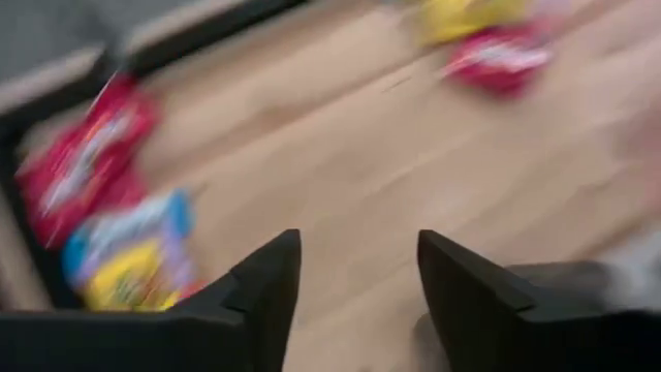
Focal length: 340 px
What's the fingertip-to-target distance if the target is the yellow packet near (455, 19) (cm)? A rough figure will do.
Answer: 27
Estimate the straight-line distance from the gripper tips to the crinkled red packet near (79, 180). (in cm) A rough figure will do.
Answer: 26
